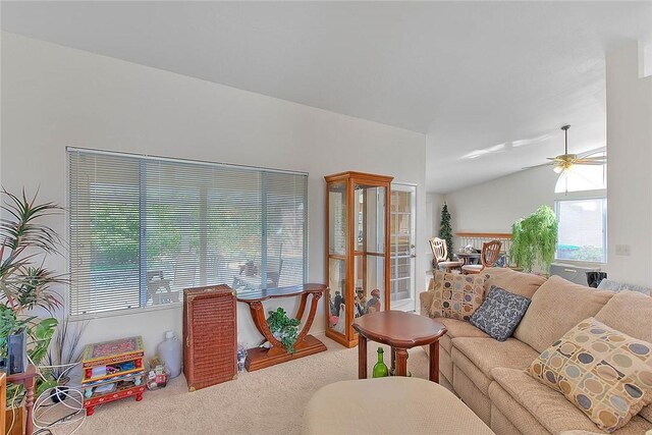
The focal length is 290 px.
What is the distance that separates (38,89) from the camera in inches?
85.0

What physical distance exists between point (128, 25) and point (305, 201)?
2.10 m

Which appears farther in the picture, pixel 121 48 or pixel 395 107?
pixel 395 107

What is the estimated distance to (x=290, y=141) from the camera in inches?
129

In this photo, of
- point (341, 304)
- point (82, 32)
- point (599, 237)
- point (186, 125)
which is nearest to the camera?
point (82, 32)

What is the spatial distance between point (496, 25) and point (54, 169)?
346 cm

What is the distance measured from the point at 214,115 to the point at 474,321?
3018mm

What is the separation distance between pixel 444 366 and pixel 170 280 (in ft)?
8.08

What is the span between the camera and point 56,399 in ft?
6.91

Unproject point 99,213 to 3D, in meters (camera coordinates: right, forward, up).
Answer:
(-1.83, 2.35, 0.03)

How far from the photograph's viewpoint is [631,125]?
8.37 ft

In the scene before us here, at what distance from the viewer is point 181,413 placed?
79.9 inches

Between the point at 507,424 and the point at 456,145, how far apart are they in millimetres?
4274

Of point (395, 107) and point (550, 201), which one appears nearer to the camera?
point (395, 107)

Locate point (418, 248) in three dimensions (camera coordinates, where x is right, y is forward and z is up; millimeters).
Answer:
(1349, 4266, -447)

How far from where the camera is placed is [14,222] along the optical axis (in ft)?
6.77

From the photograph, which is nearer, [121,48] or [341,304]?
[121,48]

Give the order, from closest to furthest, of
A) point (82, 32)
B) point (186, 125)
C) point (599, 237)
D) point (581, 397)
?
point (581, 397) → point (82, 32) → point (186, 125) → point (599, 237)

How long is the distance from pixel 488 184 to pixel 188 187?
26.3 feet

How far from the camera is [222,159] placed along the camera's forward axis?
2.87 metres

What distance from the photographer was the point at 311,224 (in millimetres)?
3402

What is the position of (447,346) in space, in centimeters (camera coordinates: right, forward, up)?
(96, 229, -102)

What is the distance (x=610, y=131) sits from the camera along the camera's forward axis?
269 centimetres
